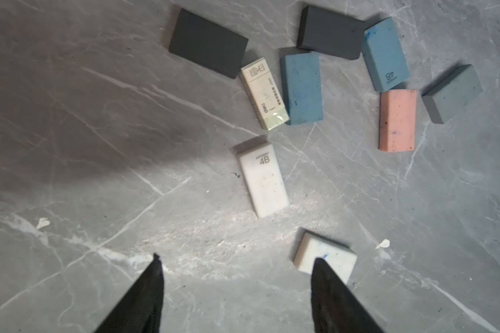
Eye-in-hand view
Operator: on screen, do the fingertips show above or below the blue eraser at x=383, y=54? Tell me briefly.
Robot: The fingertips appear below the blue eraser at x=383, y=54 in the picture.
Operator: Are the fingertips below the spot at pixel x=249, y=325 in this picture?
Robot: No.
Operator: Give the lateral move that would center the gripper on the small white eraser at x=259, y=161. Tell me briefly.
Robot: 0.5 inches to the right or so.
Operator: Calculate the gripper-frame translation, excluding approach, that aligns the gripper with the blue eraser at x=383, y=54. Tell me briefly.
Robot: That's 4.1 inches to the right and 2.1 inches up.
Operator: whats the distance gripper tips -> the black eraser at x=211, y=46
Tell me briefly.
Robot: Around 4.6 inches, I'd say.
